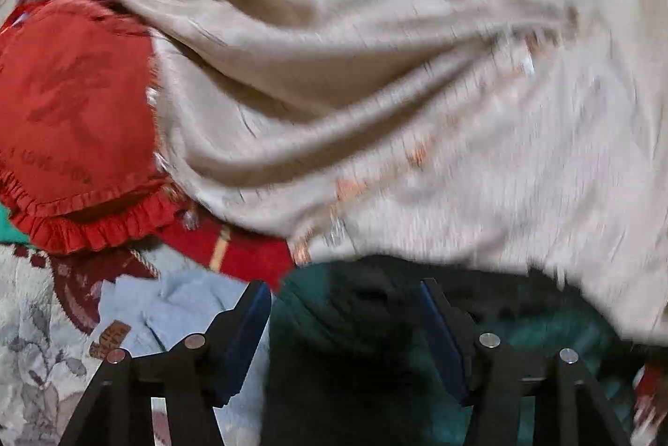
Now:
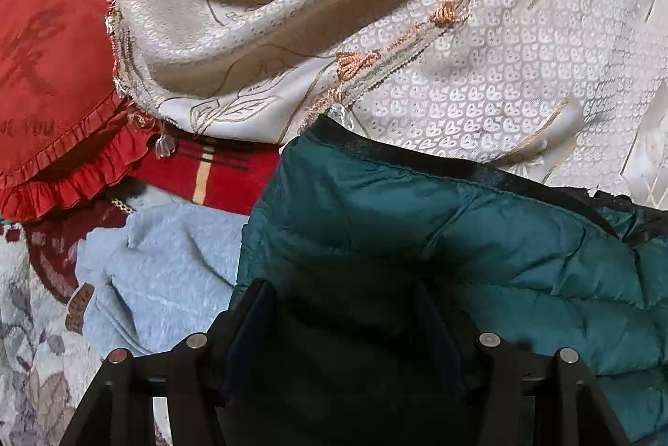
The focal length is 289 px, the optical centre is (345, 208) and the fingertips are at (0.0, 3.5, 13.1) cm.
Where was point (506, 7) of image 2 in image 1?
[462, 152]
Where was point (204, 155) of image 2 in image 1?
[222, 234]
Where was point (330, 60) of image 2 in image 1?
[331, 181]
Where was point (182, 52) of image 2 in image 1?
[221, 152]
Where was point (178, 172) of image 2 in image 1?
[198, 243]
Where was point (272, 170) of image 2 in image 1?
[277, 255]
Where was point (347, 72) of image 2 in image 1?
[343, 194]
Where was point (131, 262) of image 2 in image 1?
[170, 312]
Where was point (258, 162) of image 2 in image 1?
[267, 248]
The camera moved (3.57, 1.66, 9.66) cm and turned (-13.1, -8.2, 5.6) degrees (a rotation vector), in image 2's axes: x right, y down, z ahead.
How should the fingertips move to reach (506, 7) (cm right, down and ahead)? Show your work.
Match in image 1: (462, 152)
Lens distortion: too large to triangulate
Estimated depth ≈ 15.8 cm
Right of the camera ≈ 12.5 cm
Down from the camera ≈ -15.6 cm
From the fingertips = (right, down, depth) - fingertips = (12.5, -15.6, 15.8) - (0.0, 3.5, 13.1) = (12.5, -19.1, 2.7) cm
Is that point where the fingertips would close? no
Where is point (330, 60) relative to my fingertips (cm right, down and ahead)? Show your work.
Match in image 1: (331, 181)
Lens distortion: too large to triangulate
Estimated depth ≈ 21.1 cm
Right of the camera ≈ -1.2 cm
Down from the camera ≈ -11.9 cm
From the fingertips = (right, down, depth) - fingertips = (-1.2, -11.9, 21.1) - (0.0, 3.5, 13.1) = (-1.2, -15.4, 8.0) cm
Is that point where the fingertips would close? no
